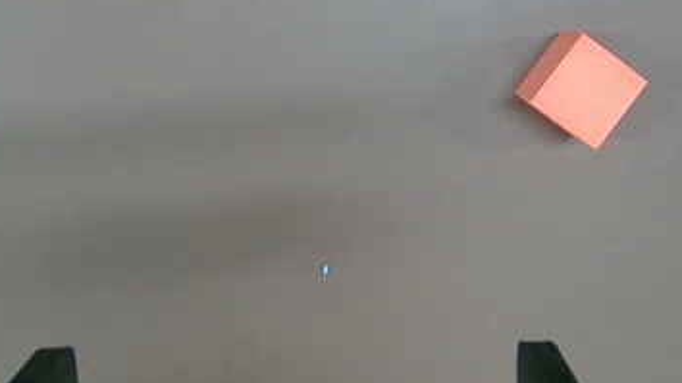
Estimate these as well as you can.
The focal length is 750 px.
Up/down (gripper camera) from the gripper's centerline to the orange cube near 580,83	Up.
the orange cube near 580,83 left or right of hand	Right.
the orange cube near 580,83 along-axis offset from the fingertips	36.8 cm.
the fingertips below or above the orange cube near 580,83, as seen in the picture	Below.
